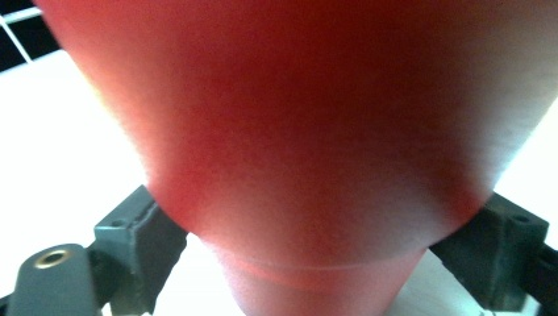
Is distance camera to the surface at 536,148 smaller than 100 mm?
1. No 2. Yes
1
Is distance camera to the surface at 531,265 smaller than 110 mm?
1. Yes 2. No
1
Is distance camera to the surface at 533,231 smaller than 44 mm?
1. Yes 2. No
2
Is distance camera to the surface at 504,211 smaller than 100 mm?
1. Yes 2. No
1
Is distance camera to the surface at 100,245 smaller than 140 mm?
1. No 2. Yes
2
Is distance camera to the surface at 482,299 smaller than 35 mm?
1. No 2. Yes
1
